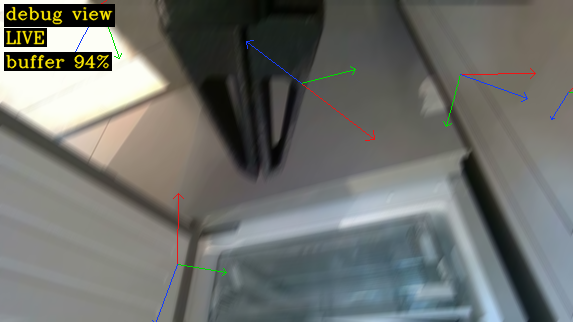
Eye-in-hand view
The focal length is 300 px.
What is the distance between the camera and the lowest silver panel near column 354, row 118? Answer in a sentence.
The picture puts the lowest silver panel near column 354, row 118 at a depth of 62.2 centimetres.
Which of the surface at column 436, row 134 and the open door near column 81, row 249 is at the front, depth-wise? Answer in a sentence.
Of the surface at column 436, row 134 and the open door near column 81, row 249, the one in front from the camera's view is the open door near column 81, row 249.
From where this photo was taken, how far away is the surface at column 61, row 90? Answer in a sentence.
The surface at column 61, row 90 has a depth from the camera of 132.4 centimetres.
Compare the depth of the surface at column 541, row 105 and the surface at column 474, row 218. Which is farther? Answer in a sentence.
Between the surface at column 474, row 218 and the surface at column 541, row 105, the one that lies farther from the camera is the surface at column 541, row 105.
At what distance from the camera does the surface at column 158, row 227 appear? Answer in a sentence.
The surface at column 158, row 227 appears at a camera distance of 55.3 centimetres.
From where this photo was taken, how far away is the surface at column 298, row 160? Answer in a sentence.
Seen from the camera, the surface at column 298, row 160 lies at a depth of 62.2 centimetres.
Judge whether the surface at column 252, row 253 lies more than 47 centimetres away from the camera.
yes
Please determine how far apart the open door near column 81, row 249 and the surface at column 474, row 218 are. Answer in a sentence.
The estimated distance from the surface at column 474, row 218 to the open door near column 81, row 249 is 59.2 centimetres.
